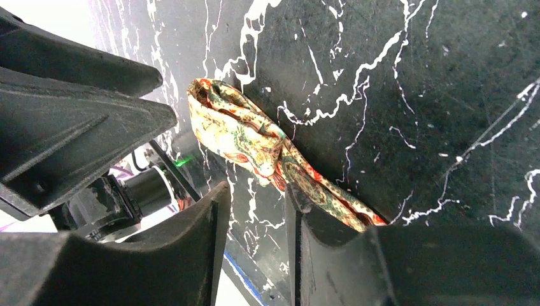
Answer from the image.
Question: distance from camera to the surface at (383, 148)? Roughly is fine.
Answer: 13 centimetres.

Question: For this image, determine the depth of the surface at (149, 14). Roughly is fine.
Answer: 25 centimetres.

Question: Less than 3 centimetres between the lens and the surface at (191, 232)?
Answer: No.

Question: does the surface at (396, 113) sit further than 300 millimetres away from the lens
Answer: No.

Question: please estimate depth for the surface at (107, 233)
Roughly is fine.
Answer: 33 centimetres.

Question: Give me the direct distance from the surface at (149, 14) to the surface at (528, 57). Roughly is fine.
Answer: 27 centimetres.

